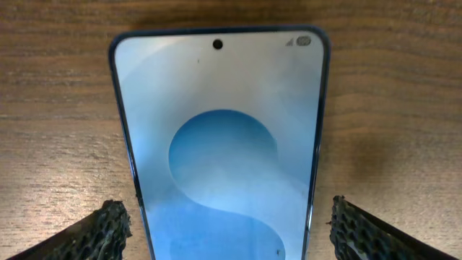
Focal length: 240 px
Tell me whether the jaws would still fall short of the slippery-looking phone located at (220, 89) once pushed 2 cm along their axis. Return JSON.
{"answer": false}
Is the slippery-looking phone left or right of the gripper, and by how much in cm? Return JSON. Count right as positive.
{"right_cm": -0.3}
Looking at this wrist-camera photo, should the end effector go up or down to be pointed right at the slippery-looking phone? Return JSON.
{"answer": "up"}
